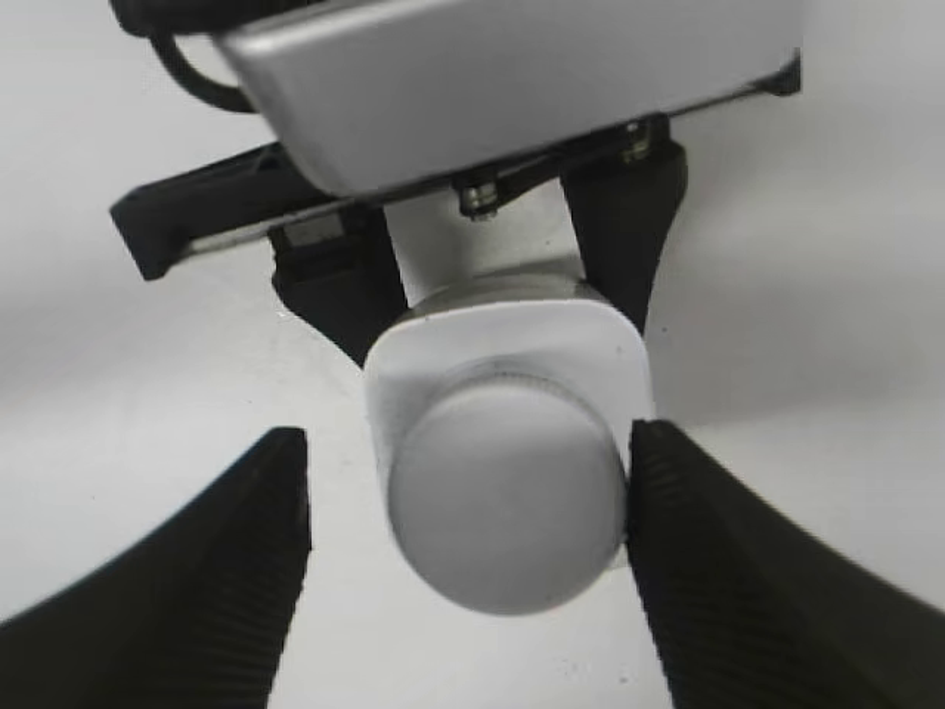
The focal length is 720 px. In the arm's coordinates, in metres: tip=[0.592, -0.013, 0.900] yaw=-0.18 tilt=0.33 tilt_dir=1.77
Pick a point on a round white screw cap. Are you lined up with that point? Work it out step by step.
Round white screw cap: at (505, 495)
Spot straight below the gripper: (469, 479)
Error right in the image: about 0.005 m
Error up in the image: about -0.002 m
Image right, in the arm's axes = (cos(yaw), sin(yaw)) = (cos(-0.18), sin(-0.18)) = (0.984, -0.179)
Image up, in the arm's axes = (-sin(yaw), cos(yaw)) = (0.179, 0.984)
Move = error right * image right + error up * image up = 0.005 * (0.984, -0.179) + (-0.002) * (0.179, 0.984) = (0.005, -0.003) m
Target = tip + move = (0.592, -0.013) + (0.005, -0.003) = (0.597, -0.016) m
Distance to move = sqrt(0.005^2 + (-0.003)^2) = 0.006 m
Lined up (within 0.02 m)? 0.006 < 0.02, so yes
